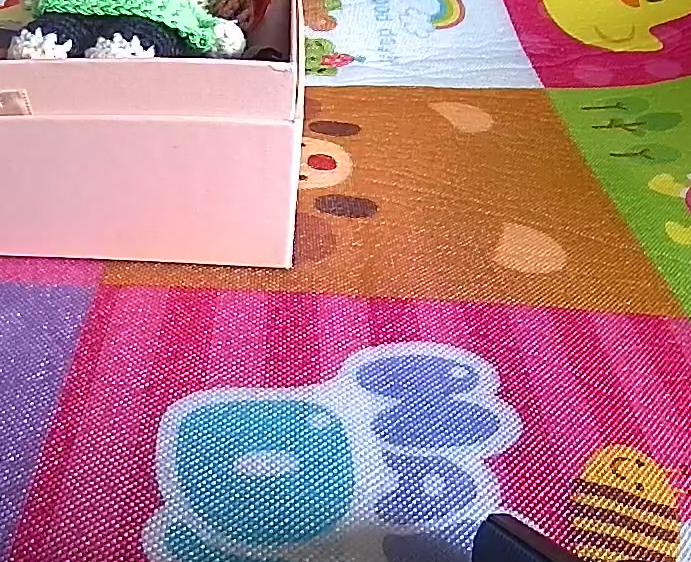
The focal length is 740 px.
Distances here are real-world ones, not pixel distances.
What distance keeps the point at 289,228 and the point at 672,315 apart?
0.130 meters

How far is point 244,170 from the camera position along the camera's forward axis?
20.9cm

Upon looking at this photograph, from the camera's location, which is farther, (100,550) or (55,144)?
(55,144)

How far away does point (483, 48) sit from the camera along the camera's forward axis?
0.407m

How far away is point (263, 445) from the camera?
0.552ft

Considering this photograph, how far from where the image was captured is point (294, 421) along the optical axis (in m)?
0.175

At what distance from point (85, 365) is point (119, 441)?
3.0 centimetres

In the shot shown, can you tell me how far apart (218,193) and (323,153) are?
97mm

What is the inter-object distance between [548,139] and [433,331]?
0.164 metres

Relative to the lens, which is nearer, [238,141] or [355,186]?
[238,141]

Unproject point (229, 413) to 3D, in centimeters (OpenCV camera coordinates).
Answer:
(-2.8, 3.2, 17.6)

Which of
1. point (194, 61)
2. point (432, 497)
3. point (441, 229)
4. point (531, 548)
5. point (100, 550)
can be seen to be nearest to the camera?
point (531, 548)

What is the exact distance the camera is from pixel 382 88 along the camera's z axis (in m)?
0.366

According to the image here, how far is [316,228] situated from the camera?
25.2cm

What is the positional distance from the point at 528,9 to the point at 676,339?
0.947 ft

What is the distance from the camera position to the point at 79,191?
208 mm

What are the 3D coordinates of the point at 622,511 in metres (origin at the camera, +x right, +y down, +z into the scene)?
(0.067, 0.052, 0.162)

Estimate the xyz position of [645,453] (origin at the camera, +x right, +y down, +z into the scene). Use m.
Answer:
(0.079, 0.042, 0.179)

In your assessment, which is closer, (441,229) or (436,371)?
(436,371)

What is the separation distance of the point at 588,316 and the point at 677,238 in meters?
0.080

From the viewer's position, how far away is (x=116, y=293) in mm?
211

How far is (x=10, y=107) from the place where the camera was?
19.3 centimetres

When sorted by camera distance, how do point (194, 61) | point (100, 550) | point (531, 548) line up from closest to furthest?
point (531, 548), point (100, 550), point (194, 61)
